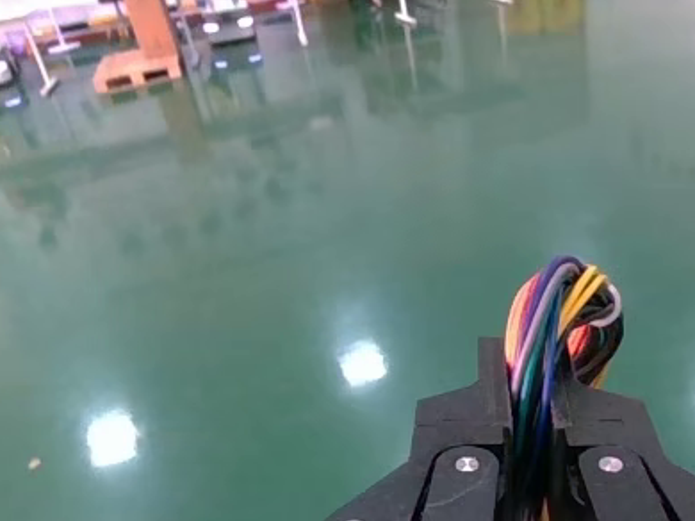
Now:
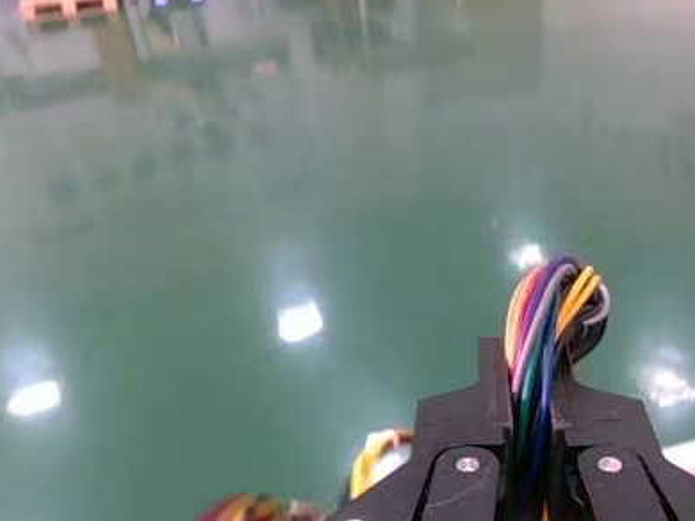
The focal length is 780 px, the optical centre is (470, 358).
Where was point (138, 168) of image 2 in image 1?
[204, 228]
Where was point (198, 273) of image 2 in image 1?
[264, 330]
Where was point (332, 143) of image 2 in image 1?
[387, 194]
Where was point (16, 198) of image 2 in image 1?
[94, 263]
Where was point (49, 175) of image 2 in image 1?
[122, 239]
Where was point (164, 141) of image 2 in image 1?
[228, 201]
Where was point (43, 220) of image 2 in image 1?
[119, 283]
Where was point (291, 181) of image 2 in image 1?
[349, 234]
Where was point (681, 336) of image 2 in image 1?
out of view
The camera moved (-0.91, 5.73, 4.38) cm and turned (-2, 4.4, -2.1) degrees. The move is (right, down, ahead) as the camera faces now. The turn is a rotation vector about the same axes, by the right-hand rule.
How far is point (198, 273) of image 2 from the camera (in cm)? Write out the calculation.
Same point in image 1: (264, 330)
Lens distortion: small
With the camera's turn undone = (264, 330) rotated by (2, -4.4, 2.1) degrees = (200, 293)
Parallax in y = 293 - 273 = 20 px
Pixels from centre = 293 - 358 = -65 px
Depth = (focal length * move down - pixels from centre * move ahead) / parallax = (780 * 5.73 - (-65) * 4.38) / 20 = (4469.4 - (-284.7)) / 20 = 4754.1 / 20 = 237.7 cm
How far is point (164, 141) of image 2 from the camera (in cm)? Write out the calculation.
Same point in image 1: (228, 201)
Lens distortion: small
With the camera's turn undone = (228, 201) rotated by (2, -4.4, 2.1) degrees = (165, 158)
Parallax in y = 158 - 141 = 17 px
Pixels from centre = 158 - 358 = -200 px
Depth = (focal length * move down - pixels from centre * move ahead) / parallax = (780 * 5.73 - (-200) * 4.38) / 17 = (4469.4 - (-876)) / 17 = 5345.4 / 17 = 314.4 cm
